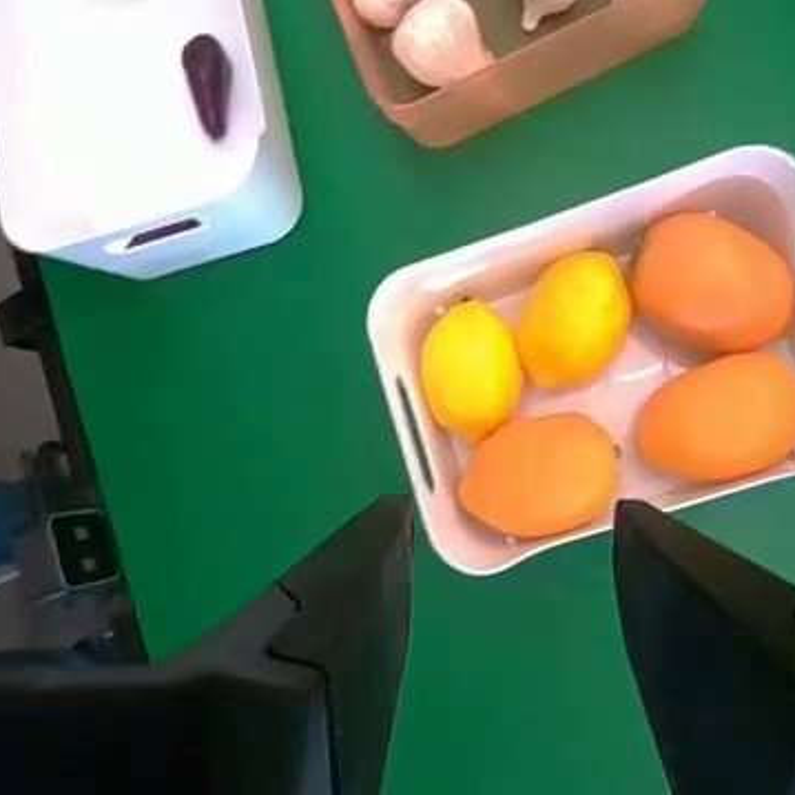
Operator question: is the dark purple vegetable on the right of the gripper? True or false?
false

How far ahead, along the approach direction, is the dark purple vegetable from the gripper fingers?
12.0 inches

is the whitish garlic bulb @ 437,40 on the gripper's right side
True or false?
false

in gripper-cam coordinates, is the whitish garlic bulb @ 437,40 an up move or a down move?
up

